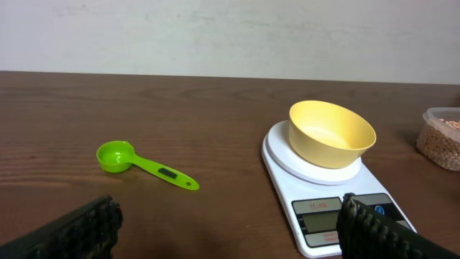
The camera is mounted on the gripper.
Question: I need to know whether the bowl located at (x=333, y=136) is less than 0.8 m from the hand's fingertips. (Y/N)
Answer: Y

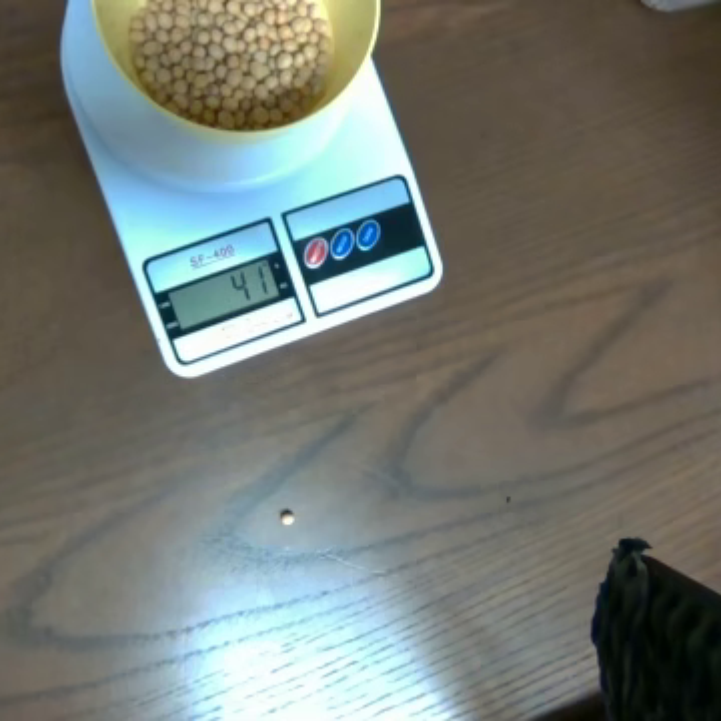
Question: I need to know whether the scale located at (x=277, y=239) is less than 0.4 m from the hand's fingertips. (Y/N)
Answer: Y

